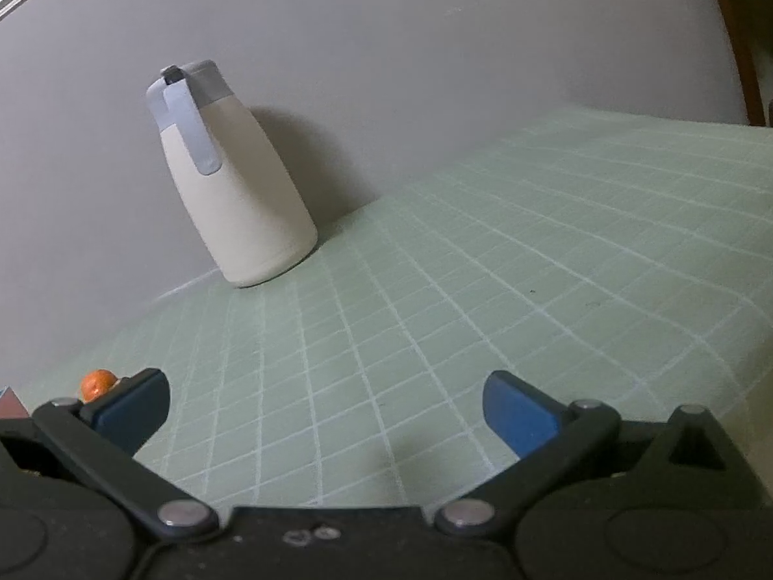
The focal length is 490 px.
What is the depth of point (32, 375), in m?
0.723
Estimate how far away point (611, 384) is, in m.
0.186
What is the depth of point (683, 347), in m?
0.176
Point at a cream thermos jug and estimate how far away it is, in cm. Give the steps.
Location: (243, 204)
Opposite edges: (180, 193), (271, 146)
Apparent size = sqrt((271 - 180)^2 + (193 - 146)^2) = 102 px
True size: about 12.1 cm
Distance = focal length * true size / apparent size = 490 * 12.1 / 102 = 58.1 cm
